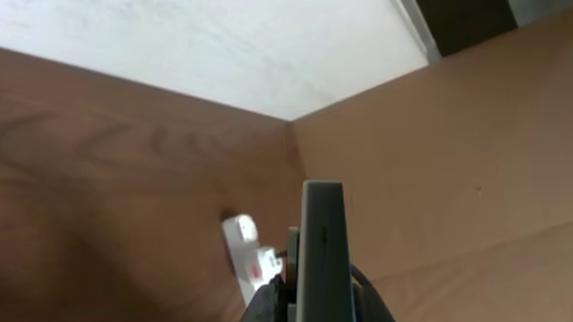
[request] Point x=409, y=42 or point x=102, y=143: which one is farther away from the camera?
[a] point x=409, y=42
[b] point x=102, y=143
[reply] a
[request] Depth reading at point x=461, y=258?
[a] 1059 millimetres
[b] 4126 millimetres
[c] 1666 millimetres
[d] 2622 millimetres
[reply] a
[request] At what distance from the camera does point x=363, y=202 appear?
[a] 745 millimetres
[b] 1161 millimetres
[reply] b
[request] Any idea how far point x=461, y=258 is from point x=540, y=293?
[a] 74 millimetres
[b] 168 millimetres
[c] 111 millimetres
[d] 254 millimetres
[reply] b
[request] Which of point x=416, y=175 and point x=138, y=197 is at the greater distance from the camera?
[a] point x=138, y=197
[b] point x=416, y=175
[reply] b
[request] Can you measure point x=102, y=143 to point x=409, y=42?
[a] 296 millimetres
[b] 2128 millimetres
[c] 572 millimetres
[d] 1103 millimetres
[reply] c
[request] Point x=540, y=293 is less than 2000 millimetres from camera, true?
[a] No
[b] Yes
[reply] b
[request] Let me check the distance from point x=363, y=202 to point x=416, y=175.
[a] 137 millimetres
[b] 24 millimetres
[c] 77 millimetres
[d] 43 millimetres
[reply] a
